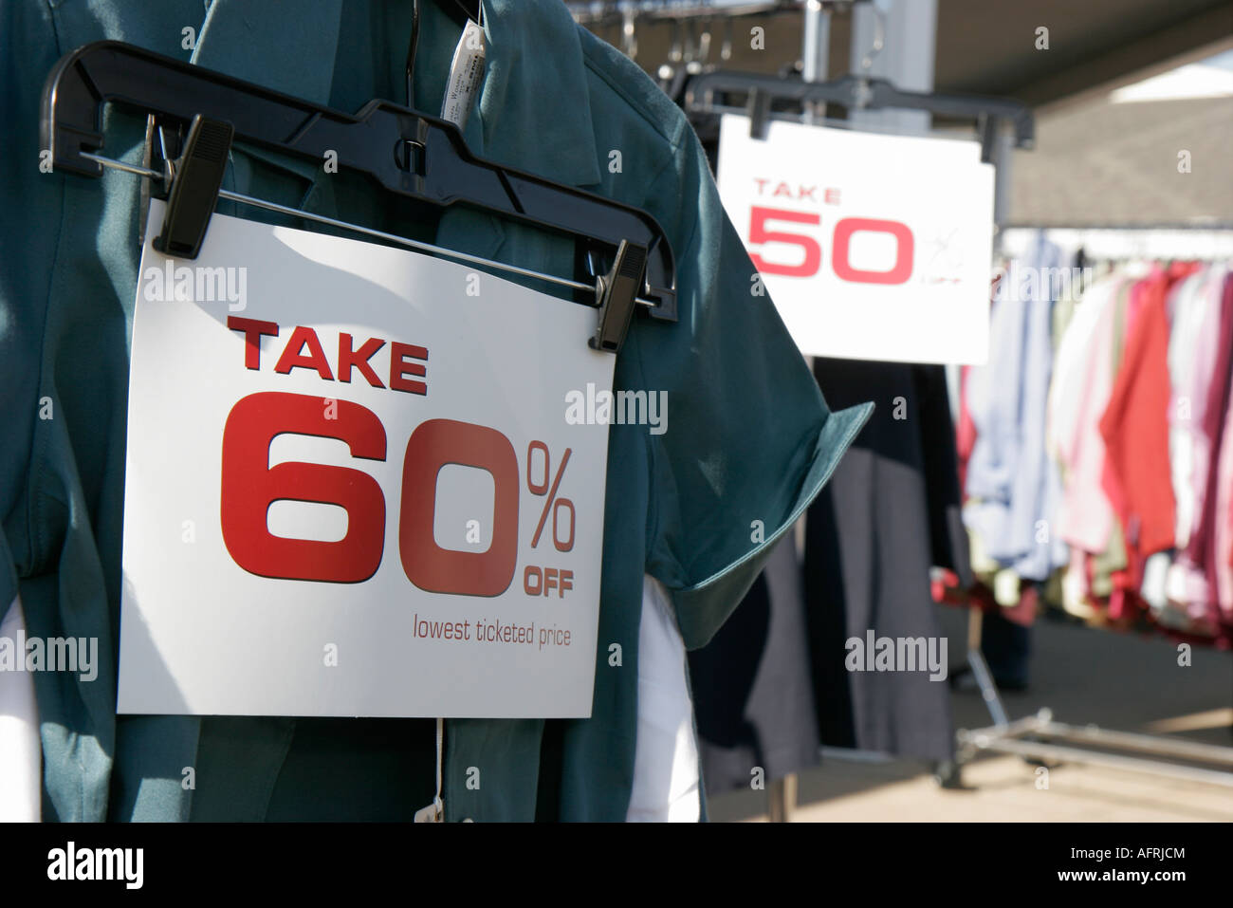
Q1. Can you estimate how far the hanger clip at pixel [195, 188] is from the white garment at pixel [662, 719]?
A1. That's roughly 41.0cm.

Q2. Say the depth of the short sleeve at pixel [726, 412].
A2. That's 106.1cm.

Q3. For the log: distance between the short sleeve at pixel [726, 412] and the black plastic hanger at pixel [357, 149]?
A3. It comes to 28.4cm.

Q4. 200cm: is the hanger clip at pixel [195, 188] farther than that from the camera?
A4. No

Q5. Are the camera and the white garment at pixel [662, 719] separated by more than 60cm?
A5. Yes

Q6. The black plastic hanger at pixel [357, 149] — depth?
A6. I'd estimate 91.2cm.

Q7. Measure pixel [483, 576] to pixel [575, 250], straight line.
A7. 20.9cm or so.

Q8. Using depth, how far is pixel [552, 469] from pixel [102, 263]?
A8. The distance is about 27.1cm.

